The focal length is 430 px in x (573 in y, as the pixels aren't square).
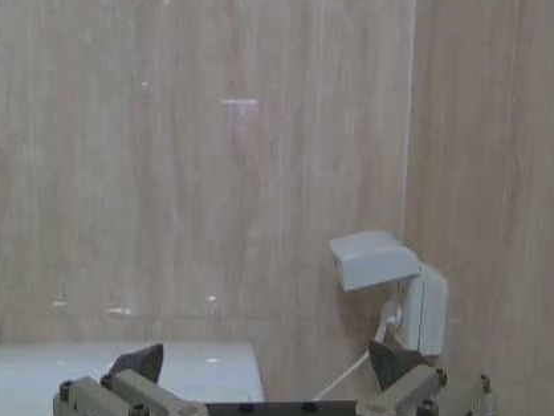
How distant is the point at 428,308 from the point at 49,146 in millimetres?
614

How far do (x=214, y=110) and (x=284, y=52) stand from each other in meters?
0.137

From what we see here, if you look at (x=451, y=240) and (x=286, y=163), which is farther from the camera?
(x=286, y=163)

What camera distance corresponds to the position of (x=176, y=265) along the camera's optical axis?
2.367 feet

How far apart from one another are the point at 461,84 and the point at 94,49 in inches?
21.66

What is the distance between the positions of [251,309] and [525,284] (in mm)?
418

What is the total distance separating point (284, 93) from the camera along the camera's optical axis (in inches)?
28.62

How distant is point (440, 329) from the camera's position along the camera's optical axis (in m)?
0.632

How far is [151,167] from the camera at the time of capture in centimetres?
70.1

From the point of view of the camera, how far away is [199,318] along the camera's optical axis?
73.4 cm

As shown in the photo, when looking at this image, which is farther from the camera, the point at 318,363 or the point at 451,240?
the point at 318,363

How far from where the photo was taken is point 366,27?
73.9 cm

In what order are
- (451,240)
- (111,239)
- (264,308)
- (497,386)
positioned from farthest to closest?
(264,308) > (111,239) > (451,240) > (497,386)

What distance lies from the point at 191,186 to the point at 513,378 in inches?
19.55

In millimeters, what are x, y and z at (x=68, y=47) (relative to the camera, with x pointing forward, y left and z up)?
(663, 330, 191)

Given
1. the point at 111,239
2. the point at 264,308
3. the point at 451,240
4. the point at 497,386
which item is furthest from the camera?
the point at 264,308

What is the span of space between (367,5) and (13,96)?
1.917 ft

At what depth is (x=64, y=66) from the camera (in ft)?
2.180

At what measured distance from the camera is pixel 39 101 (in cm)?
66.2

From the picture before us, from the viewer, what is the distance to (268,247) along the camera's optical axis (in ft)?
2.443

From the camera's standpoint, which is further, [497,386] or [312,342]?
[312,342]

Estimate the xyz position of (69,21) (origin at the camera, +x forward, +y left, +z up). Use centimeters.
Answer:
(66.0, 32.6, 21.9)

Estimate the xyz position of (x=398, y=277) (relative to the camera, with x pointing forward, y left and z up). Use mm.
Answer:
(633, -174, -76)
